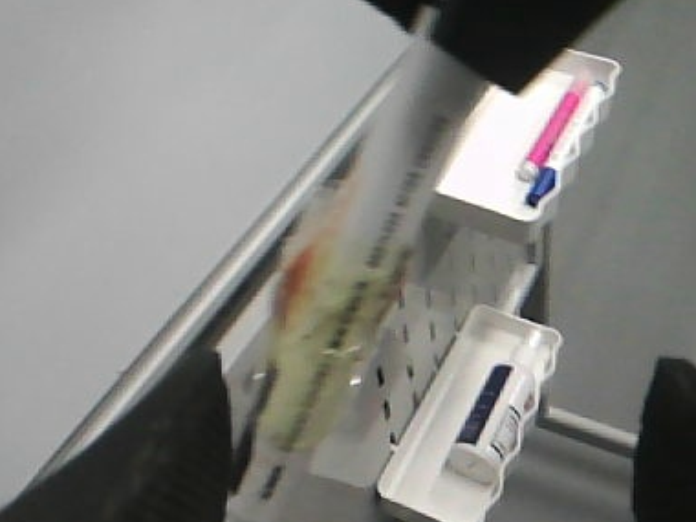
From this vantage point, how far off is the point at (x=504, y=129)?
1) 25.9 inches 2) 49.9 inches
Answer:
1
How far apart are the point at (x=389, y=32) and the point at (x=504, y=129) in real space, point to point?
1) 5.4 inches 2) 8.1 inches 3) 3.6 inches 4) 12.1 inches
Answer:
2
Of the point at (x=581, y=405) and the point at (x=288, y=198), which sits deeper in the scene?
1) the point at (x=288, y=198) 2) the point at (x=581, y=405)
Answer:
2
